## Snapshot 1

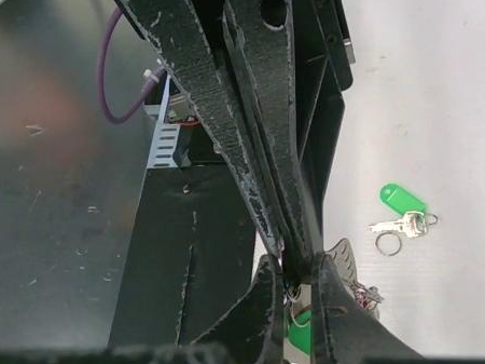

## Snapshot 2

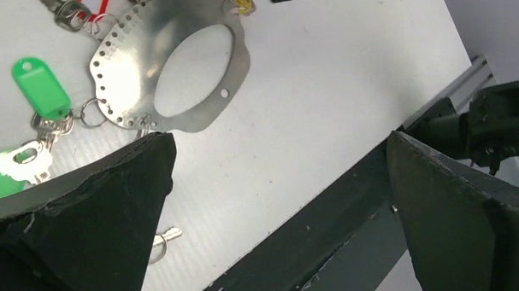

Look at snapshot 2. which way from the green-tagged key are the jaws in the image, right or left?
right
